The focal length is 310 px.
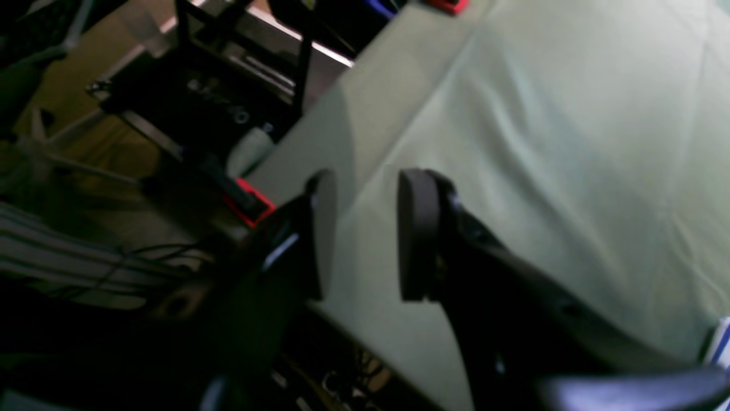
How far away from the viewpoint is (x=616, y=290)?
255 millimetres

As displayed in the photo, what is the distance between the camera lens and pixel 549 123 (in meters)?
0.319

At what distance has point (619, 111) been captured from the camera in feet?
1.047

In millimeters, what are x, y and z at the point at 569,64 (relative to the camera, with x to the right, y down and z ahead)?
(223, -163, 346)

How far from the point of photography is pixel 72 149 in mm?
1352

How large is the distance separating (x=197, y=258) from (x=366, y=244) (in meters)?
1.049

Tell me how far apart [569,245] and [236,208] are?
0.301 meters

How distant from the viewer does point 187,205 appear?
121.2cm

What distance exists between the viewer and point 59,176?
130.4 centimetres

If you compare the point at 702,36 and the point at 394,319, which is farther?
the point at 702,36

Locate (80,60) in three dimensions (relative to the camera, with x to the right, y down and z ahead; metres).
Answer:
(-1.477, -0.755, 1.546)

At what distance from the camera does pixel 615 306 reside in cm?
25.1

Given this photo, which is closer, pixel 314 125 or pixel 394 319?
pixel 394 319

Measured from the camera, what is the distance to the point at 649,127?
12.20 inches

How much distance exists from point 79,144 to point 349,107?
1.646m

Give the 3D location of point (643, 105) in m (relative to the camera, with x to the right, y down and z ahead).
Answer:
(0.285, -0.108, 0.320)

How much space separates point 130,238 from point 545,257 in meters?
1.404

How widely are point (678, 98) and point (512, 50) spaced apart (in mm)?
177

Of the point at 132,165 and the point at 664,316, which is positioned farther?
the point at 132,165

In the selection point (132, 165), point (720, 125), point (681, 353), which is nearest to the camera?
point (681, 353)

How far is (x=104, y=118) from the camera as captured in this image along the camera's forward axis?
4.479ft

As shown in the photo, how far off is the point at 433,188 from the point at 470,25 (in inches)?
14.25

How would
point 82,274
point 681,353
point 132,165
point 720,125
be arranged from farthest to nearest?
1. point 132,165
2. point 82,274
3. point 720,125
4. point 681,353
